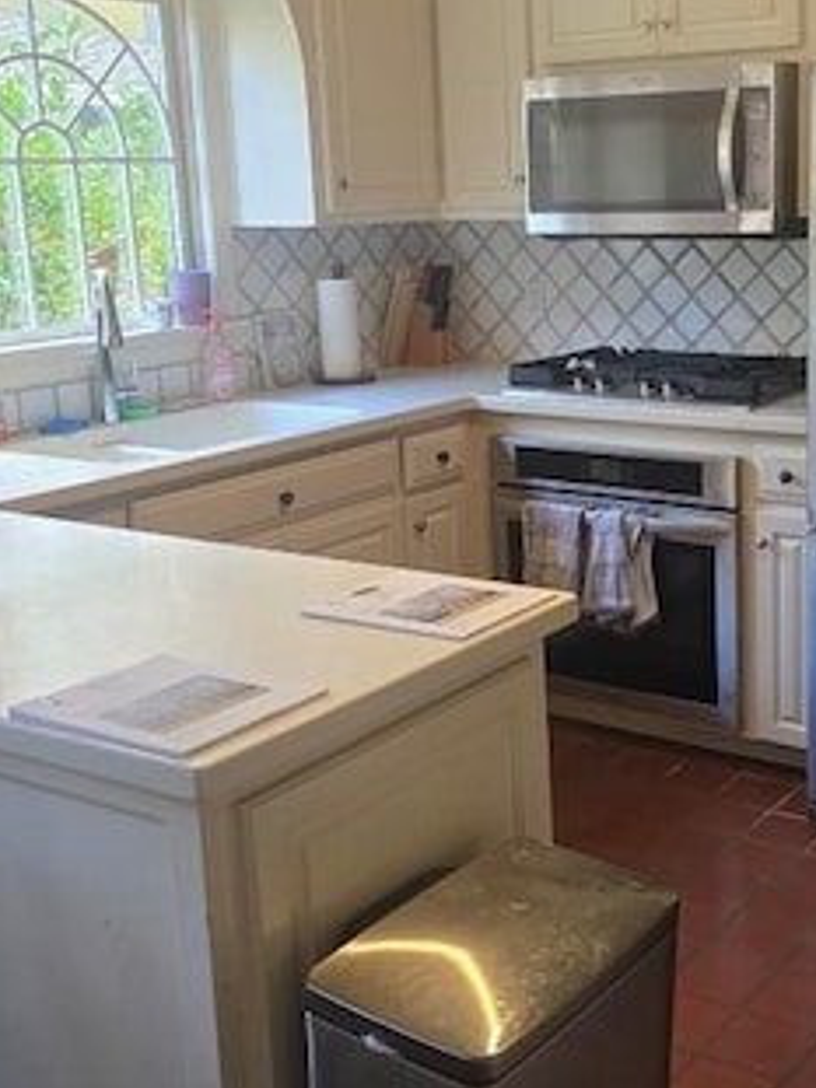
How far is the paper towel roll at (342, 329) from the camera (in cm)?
386.5
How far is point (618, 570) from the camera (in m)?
3.45
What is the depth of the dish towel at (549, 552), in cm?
353.7
